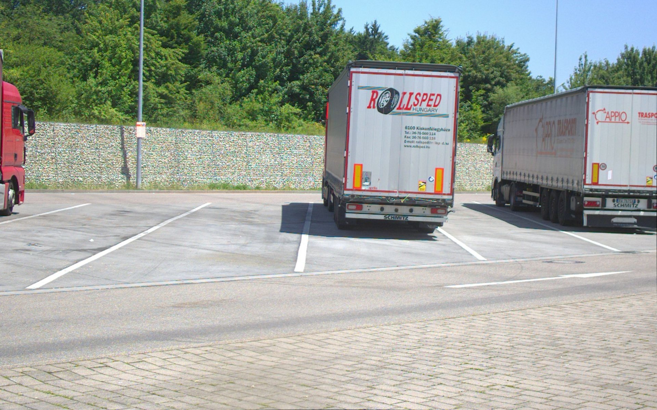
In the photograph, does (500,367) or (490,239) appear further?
(490,239)

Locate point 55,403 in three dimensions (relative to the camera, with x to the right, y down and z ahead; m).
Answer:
(-1.63, 1.22, 7.09)

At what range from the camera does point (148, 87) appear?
170 ft

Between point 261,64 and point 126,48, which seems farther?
point 261,64

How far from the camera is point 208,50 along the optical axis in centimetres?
5557

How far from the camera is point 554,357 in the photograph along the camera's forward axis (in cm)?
943

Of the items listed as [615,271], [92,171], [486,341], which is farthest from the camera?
[92,171]

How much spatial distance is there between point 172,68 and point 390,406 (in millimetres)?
46968

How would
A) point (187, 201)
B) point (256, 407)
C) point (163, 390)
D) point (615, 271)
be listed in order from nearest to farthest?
point (256, 407), point (163, 390), point (615, 271), point (187, 201)

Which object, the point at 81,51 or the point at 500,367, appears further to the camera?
the point at 81,51

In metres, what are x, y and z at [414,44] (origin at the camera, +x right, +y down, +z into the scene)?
(5.35, -9.44, 71.43)

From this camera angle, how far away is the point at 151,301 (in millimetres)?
14159

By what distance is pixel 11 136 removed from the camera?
28.6 m

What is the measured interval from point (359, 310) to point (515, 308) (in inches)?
72.1

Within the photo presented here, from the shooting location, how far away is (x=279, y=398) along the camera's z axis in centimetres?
740

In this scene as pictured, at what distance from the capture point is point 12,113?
2873cm

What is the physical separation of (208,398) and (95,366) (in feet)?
4.17

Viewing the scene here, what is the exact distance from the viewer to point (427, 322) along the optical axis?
1100 centimetres

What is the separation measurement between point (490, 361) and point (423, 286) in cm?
749

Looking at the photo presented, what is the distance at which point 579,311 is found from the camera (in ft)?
40.4

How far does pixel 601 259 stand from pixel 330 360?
1535 centimetres

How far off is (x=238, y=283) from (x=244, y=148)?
3622 centimetres

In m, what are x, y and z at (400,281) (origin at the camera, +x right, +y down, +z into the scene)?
(1.10, 1.19, 17.45)
